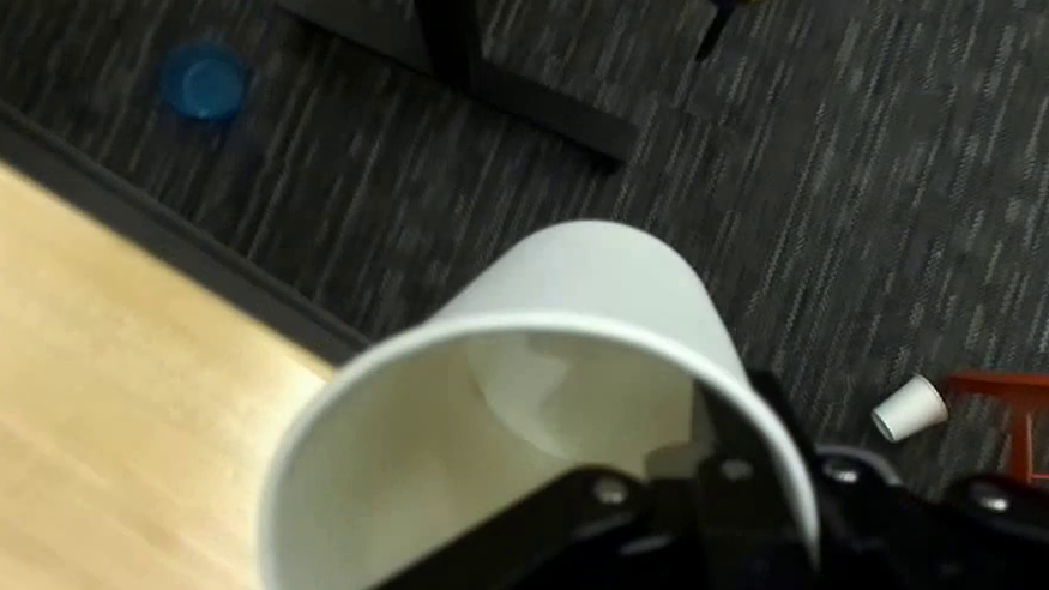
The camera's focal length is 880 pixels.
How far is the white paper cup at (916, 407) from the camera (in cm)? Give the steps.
Real size ~ 10.7 cm
Endpoints: (884, 434), (936, 392)
Apparent size = sqrt((936 - 884)**2 + (434 - 392)**2) = 67 px
Depth = focal length * real size / apparent size = 880 * 10.7 / 67 = 140.5 cm
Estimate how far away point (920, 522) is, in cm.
11.4
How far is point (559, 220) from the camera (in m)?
1.404
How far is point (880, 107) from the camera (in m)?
1.498
